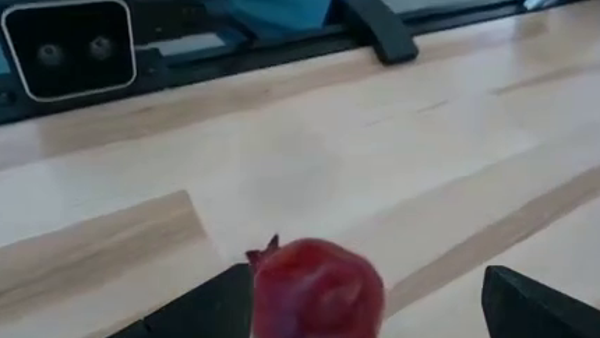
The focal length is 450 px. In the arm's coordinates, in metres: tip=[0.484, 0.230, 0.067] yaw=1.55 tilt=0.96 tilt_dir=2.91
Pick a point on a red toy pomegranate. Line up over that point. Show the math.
Red toy pomegranate: pixel (316, 306)
Spot straight below the gripper: (329, 326)
Gap right in the image ≈ -0.004 m
Gap up in the image ≈ 0.005 m
Image right, in the arm's axes = (cos(yaw), sin(yaw)) = (cos(1.55), sin(1.55)) = (0.021, 1.000)
Image up, in the arm's axes = (-sin(yaw), cos(yaw)) = (-1.000, 0.021)
Move = gap right * image right + gap up * image up = -0.004 * (0.021, 1.000) + 0.005 * (-1.000, 0.021) = (-0.005, -0.004) m
Goal = tip + move = (0.484, 0.230) + (-0.005, -0.004) = (0.479, 0.226) m
Distance to move = sqrt((-0.005)^2 + (-0.004)^2) = 0.006 m
Lined up before the move (within 0.02 m)? 0.006 < 0.02, so yes
